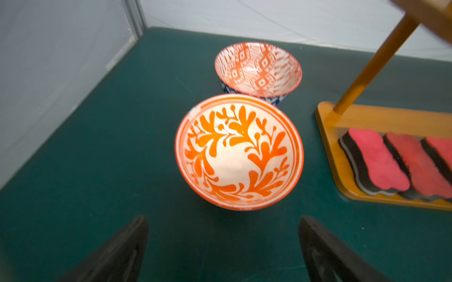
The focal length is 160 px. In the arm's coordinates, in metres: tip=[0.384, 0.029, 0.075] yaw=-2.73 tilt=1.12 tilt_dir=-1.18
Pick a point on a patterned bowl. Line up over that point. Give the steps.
Patterned bowl: at (239, 146)
Going straight down, the gripper lands at: (221, 240)
Error right in the image: about 0.021 m
Error up in the image: about 0.088 m
Image right, in the arm's axes = (cos(yaw), sin(yaw)) = (cos(-2.73), sin(-2.73)) = (-0.916, -0.400)
Image up, in the arm's axes = (-sin(yaw), cos(yaw)) = (0.400, -0.916)
Move = error right * image right + error up * image up = 0.021 * (-0.916, -0.400) + 0.088 * (0.400, -0.916) = (0.016, -0.089) m
New position = tip + move = (0.384, 0.029) + (0.016, -0.089) = (0.400, -0.060) m
Distance to move = sqrt(0.016^2 + (-0.089)^2) = 0.090 m
Lined up before the move (within 0.02 m)? 0.090 >= 0.02, so no
